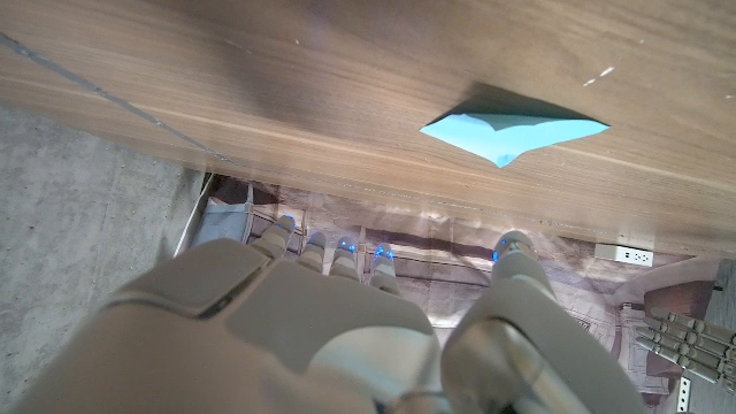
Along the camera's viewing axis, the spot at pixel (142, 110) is 0.26 m out.
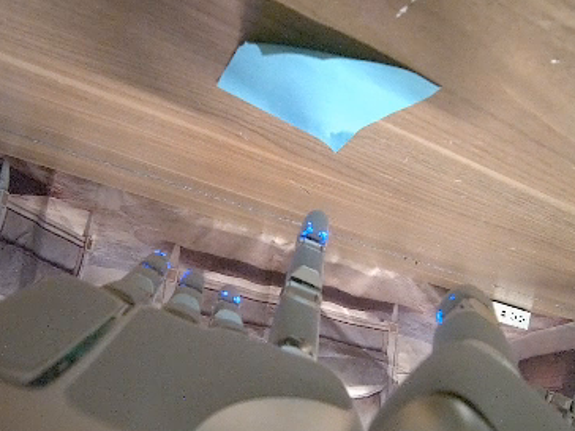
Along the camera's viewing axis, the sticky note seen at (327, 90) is 0.16 m out.
